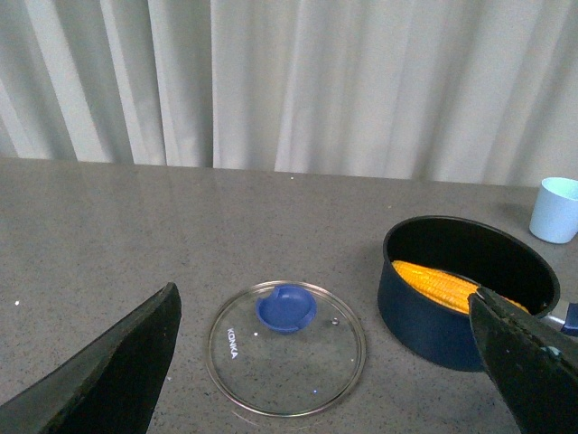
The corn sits thirty-seven centimetres from the camera.
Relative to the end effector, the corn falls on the right.
